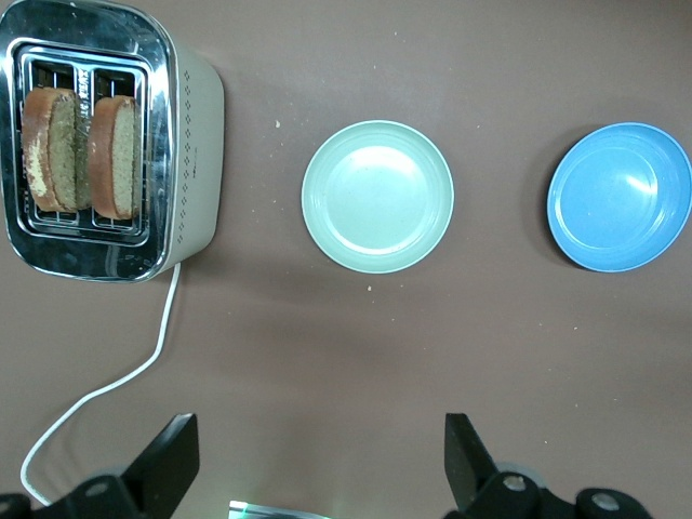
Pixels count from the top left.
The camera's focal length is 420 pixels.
> What depth does the camera see the empty blue plate at (617, 197) at, in centimeters?
56.9 centimetres.
> Could a parallel gripper set to 40 centimetres close around the mint-green plate at (377, 197)?
Yes.
> whats closer to the camera the mint-green plate at (377, 197) or the toaster
The toaster.
